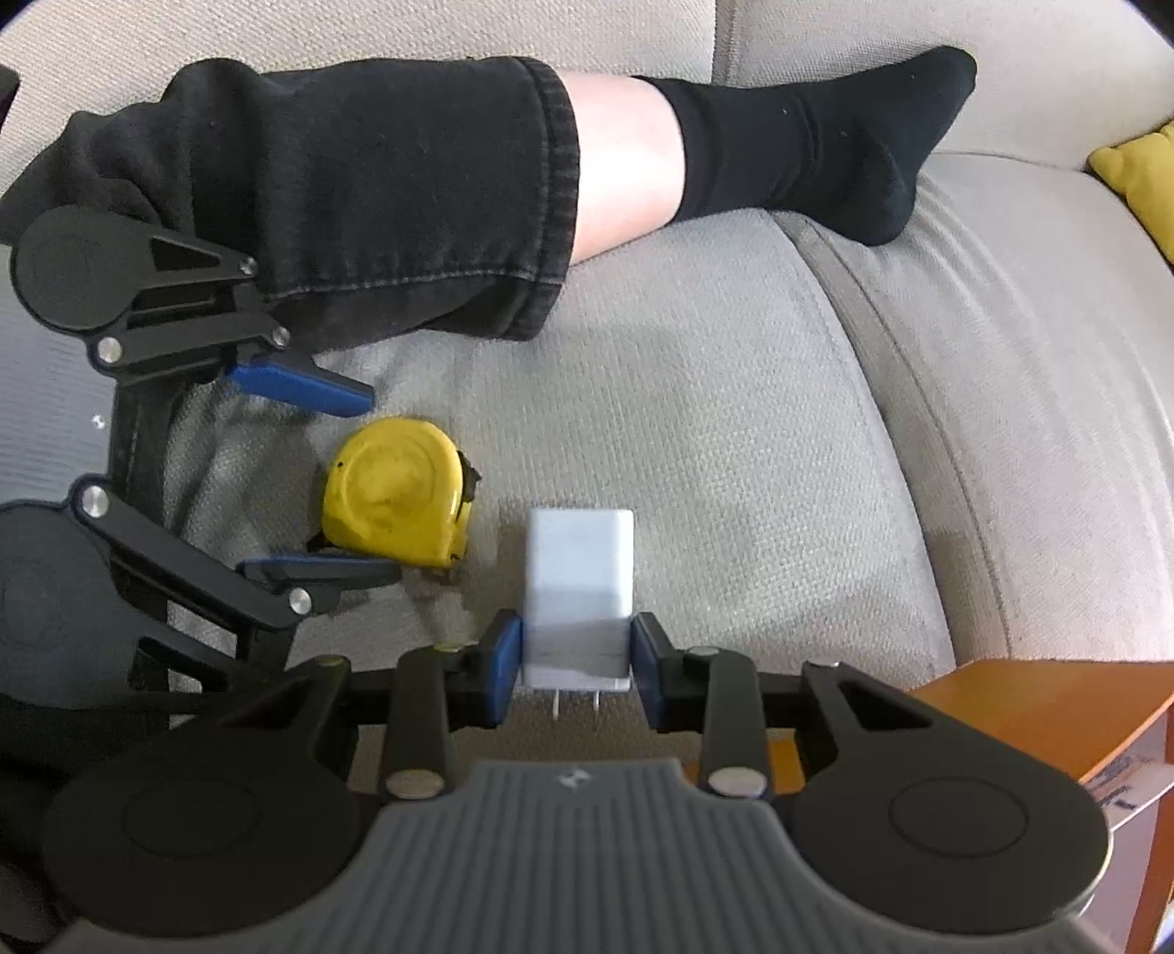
**Imagine someone sliding the white plug-in charger over to the tape measure. Right or left, in the image?
(A) right
(B) left**
B

**Is the white plug-in charger thinner than 0.5 inches in width?
(A) No
(B) Yes**
A

